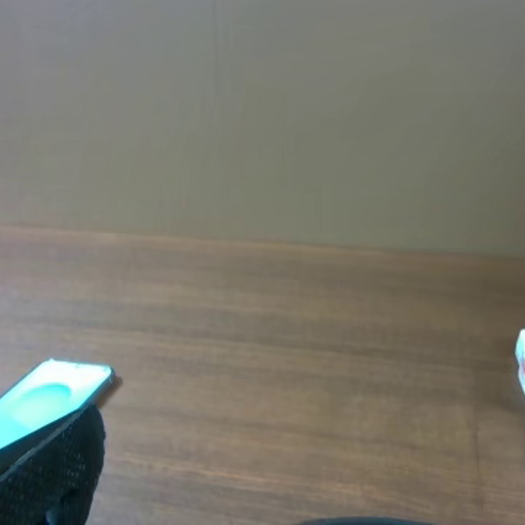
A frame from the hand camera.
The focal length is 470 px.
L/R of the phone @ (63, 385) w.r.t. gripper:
left
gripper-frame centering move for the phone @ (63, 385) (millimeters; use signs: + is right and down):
(-211, 170)
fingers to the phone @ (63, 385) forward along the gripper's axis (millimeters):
220
